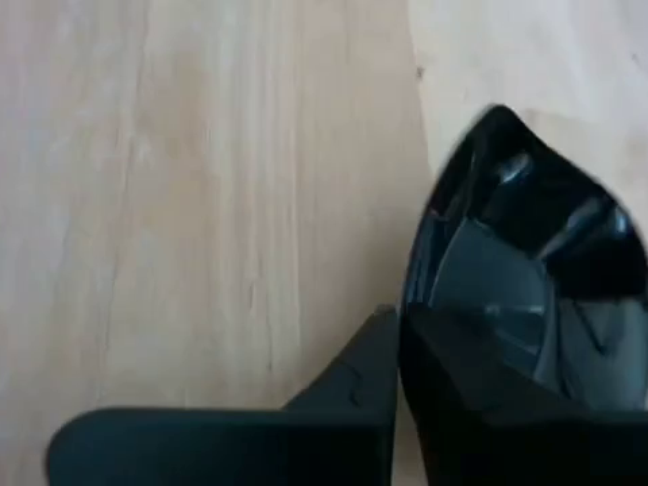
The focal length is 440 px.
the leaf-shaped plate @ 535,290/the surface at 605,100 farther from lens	surface at 605,100
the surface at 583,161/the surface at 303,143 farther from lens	surface at 583,161
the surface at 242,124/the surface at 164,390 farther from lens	surface at 242,124
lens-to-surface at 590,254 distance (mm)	131
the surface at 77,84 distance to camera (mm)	123
